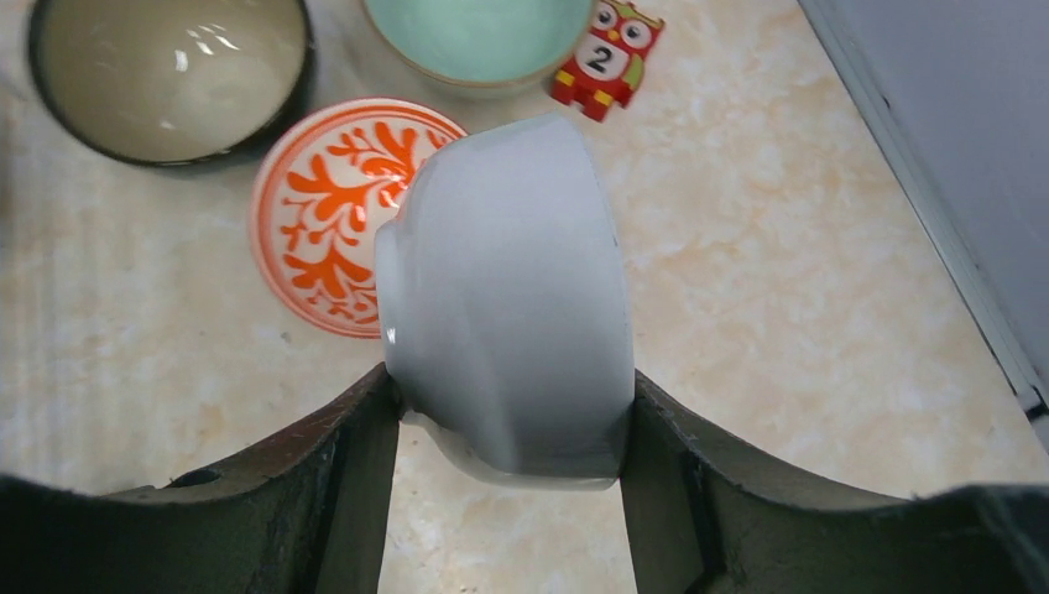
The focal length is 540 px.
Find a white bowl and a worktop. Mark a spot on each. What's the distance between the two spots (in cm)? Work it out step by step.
White bowl: pixel (507, 285), depth ≈ 10.8 cm
Worktop: pixel (792, 285), depth ≈ 31.9 cm
Offset in the image plane ≈ 16.4 cm
Depth offset = 31.9 - 10.8 = 21.1 cm
Straight-line distance = √(offset in the image plane² + depth offset²) = √(16.4² + 21.1²) = 26.7 cm
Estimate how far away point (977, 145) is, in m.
0.329
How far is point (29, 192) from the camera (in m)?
0.290
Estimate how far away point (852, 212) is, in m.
0.330
